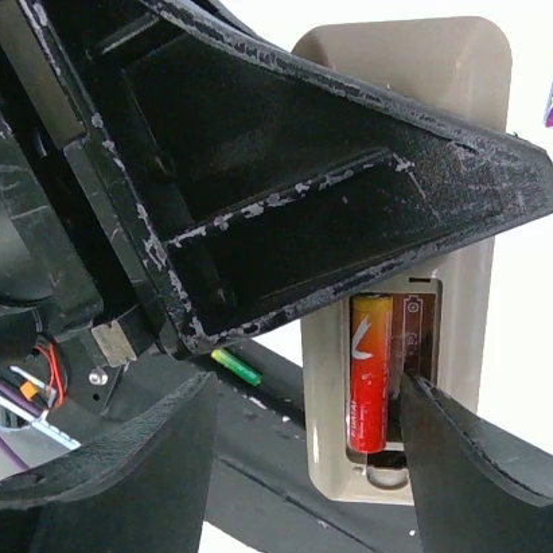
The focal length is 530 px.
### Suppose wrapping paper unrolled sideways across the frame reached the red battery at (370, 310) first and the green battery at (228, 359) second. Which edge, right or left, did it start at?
Right

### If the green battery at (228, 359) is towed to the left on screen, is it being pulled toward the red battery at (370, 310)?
No

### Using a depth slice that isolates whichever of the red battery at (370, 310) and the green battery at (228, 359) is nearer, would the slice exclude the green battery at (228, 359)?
Yes

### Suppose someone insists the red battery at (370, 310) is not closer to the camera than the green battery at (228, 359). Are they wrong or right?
Wrong

